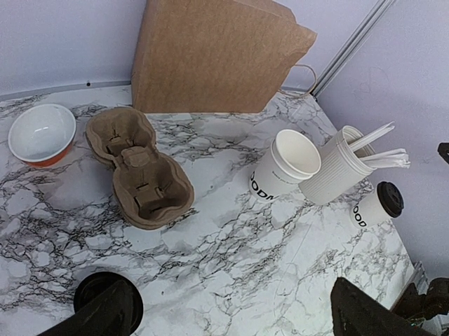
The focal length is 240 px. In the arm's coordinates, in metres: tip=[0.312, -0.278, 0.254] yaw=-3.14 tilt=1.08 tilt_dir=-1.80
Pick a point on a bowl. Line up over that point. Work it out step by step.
Bowl: pixel (41, 136)
Where the gripper would land: (160, 306)
Gap right in the image ≈ -0.248 m
Gap up in the image ≈ 0.218 m
Image right, in the arm's axes = (cos(yaw), sin(yaw)) = (cos(-3.14), sin(-3.14)) = (-1.000, -0.002)
Image up, in the arm's axes = (-sin(yaw), cos(yaw)) = (0.002, -1.000)
Move = gap right · image right + gap up · image up = -0.248 · (-1.000, -0.002) + 0.218 · (0.002, -1.000) = (0.248, -0.218) m
Target = tip + move = (0.312, -0.278) + (0.248, -0.218) = (0.560, -0.496) m
Length of the move = √(0.248² + (-0.218)²) = 0.330 m
Lined up before the move (within 0.02 m)? 0.330 ≥ 0.02, so no
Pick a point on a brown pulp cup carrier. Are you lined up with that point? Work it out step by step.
Brown pulp cup carrier: pixel (153, 189)
Where the gripper would land: (160, 306)
Gap right in the image ≈ -0.032 m
Gap up in the image ≈ 0.173 m
Image right, in the arm's axes = (cos(yaw), sin(yaw)) = (cos(-3.14), sin(-3.14)) = (-1.000, -0.002)
Image up, in the arm's axes = (-sin(yaw), cos(yaw)) = (0.002, -1.000)
Move = gap right · image right + gap up · image up = -0.032 · (-1.000, -0.002) + 0.173 · (0.002, -1.000) = (0.032, -0.173) m
Target = tip + move = (0.312, -0.278) + (0.032, -0.173) = (0.344, -0.451) m
Length of the move = √(0.032² + (-0.173)²) = 0.176 m
Lined up (within 0.02 m)? 0.176 ≥ 0.02, so no
